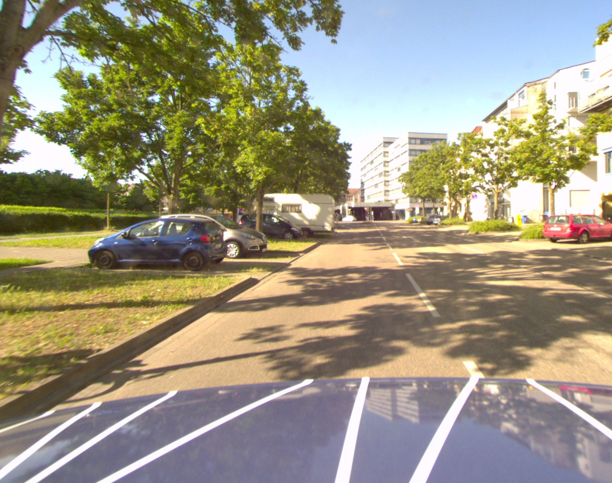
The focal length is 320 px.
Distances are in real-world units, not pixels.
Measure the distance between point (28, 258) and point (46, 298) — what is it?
6176 millimetres

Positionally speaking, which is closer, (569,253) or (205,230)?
(205,230)

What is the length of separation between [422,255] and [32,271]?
11.9 metres

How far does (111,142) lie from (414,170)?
5183cm

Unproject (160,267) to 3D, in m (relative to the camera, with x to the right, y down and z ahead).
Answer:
(-3.76, 0.67, 9.66)

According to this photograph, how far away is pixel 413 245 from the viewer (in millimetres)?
16261

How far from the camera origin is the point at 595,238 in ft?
43.0

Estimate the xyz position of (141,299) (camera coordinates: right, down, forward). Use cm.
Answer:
(-300, 106, 693)

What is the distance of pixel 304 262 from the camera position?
40.0 ft

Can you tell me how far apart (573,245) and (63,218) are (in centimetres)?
3439

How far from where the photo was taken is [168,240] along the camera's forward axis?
975 cm

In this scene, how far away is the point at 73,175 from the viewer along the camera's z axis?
57.1 meters

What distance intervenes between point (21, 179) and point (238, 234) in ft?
163

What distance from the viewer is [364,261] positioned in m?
11.5

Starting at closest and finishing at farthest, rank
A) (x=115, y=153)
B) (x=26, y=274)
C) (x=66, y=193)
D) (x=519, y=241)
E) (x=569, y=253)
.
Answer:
(x=26, y=274) < (x=569, y=253) < (x=519, y=241) < (x=115, y=153) < (x=66, y=193)

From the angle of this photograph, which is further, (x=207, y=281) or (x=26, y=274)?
(x=26, y=274)

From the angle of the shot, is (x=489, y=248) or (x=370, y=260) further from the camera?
(x=489, y=248)

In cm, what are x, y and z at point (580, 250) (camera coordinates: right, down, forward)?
(1174, 46, 1188)

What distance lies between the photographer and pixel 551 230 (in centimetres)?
1358

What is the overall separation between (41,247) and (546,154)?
24259mm

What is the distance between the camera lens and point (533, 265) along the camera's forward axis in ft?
30.4

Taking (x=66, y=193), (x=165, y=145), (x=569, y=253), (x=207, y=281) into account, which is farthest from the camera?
(x=66, y=193)

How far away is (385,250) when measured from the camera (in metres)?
14.4
